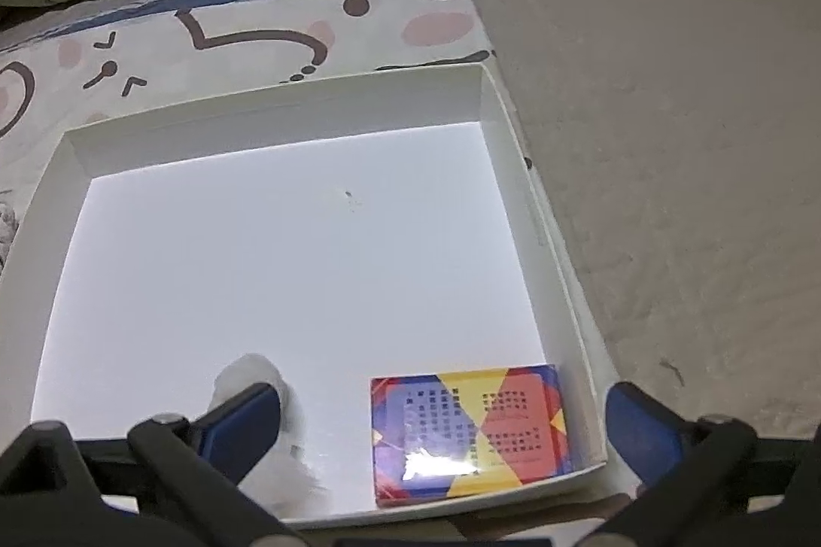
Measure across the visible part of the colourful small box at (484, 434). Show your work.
Real span ~ 8.8 cm
Opposite edges: (373, 443), (565, 428)
Span in the image = sqrt((565 - 373)**2 + (443 - 428)**2) = 193 px
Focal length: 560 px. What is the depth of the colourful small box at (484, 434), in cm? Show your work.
Depth = focal length * real span / span in the image = 560 * 8.8 / 193 = 25.5 cm
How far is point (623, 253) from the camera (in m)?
0.350
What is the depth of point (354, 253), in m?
0.329
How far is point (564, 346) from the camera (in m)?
0.257
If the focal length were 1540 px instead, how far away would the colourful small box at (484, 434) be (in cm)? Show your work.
Depth = focal length * real span / span in the image = 1540 * 8.8 / 193 = 70.2 cm
